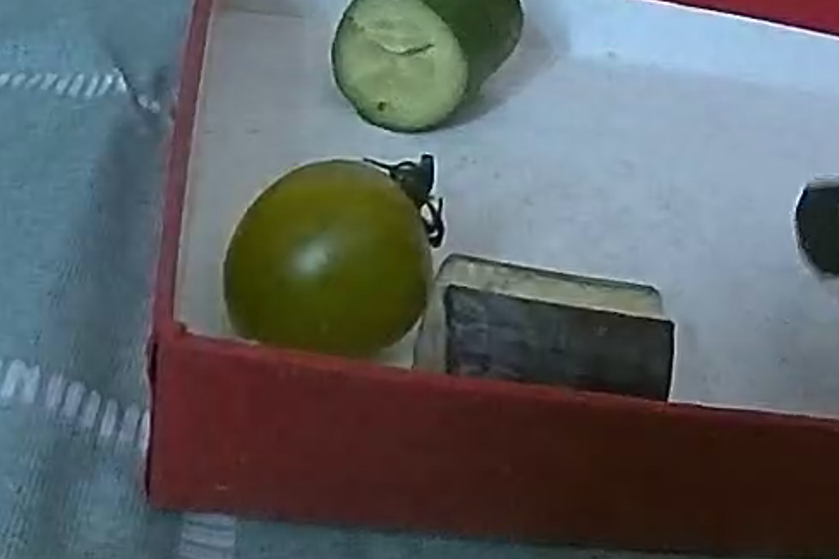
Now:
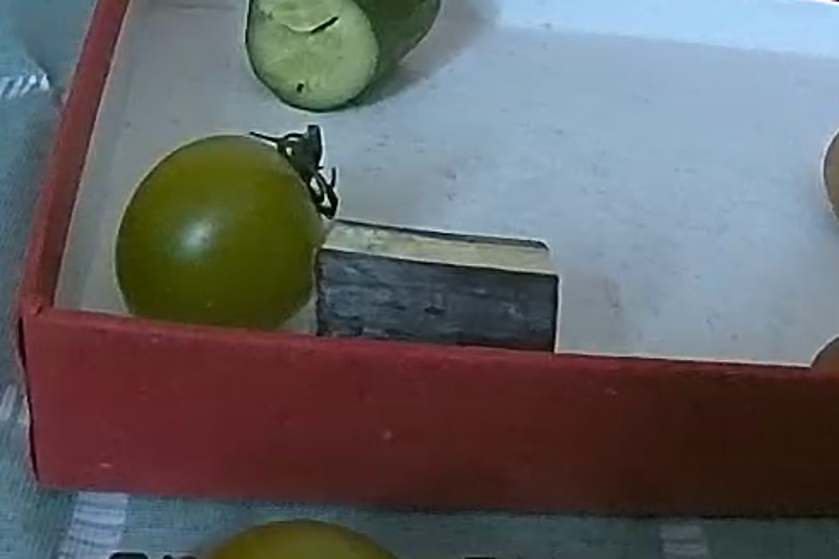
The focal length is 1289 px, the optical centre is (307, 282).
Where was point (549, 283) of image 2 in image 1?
[666, 330]
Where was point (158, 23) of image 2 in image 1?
[234, 28]
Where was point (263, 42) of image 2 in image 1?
[349, 55]
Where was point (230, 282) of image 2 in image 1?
[345, 308]
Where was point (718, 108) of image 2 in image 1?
[777, 149]
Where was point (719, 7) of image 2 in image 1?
[777, 47]
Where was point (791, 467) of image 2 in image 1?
out of view
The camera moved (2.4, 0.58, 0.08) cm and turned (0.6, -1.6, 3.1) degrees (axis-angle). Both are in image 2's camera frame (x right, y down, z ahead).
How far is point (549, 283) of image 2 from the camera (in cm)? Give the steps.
In image 1: (666, 330)
Lens distortion: too large to triangulate
Depth by eye ≈ 18.3 cm
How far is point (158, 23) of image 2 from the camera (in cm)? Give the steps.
In image 1: (234, 28)
Lens distortion: small
Corrected for the turn = (234, 28) rotated by (-0.6, 1.6, -3.1) degrees = (257, 46)
Parallax in x = 257 - 158 = 99 px
Pixels from centre = 257 - 307 = -50 px
Depth = (focal length * move right - pixels from centre * move ahead) / parallax = (1289 * 2.4 - (-50) * 0.08) / 99 = (3093.6 - (-4)) / 99 = 3097.6 / 99 = 31.3 cm
